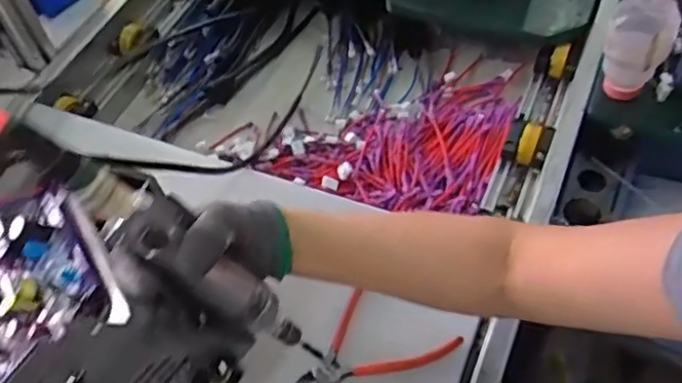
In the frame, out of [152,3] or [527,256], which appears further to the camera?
[152,3]

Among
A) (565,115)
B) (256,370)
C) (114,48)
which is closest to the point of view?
(256,370)

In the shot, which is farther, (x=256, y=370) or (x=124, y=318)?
(x=256, y=370)

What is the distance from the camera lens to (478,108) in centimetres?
83.3

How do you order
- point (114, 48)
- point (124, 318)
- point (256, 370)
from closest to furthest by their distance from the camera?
point (124, 318) < point (256, 370) < point (114, 48)

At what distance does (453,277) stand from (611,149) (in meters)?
0.33

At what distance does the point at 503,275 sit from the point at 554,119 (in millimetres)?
365

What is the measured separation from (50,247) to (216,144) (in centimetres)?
39.5

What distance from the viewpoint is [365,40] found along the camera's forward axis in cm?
92.3

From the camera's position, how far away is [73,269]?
17.75 inches

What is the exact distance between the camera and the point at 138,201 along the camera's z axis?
1.455ft

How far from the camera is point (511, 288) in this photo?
1.567 ft

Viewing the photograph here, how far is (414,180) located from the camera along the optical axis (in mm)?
765

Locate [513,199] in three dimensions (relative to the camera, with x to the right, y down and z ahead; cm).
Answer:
(19.6, 0.9, 74.6)

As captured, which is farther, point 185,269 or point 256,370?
point 256,370

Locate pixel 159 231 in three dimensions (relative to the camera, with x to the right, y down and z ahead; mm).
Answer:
(-122, 27, 437)

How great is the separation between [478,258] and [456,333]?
14.1 cm

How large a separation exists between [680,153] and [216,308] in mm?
532

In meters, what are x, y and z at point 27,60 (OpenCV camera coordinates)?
(-0.400, -0.167, 0.825)

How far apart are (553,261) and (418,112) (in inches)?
16.96

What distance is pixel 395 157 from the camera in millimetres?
789

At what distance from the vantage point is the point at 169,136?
85.6 cm

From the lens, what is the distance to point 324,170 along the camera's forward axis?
78.0cm
